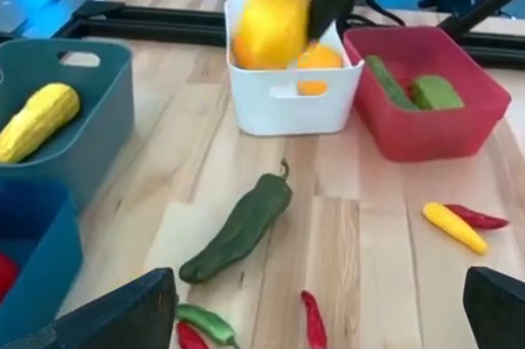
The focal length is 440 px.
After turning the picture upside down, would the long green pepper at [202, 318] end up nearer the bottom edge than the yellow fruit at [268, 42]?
no
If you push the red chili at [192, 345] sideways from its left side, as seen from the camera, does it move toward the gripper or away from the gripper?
toward the gripper
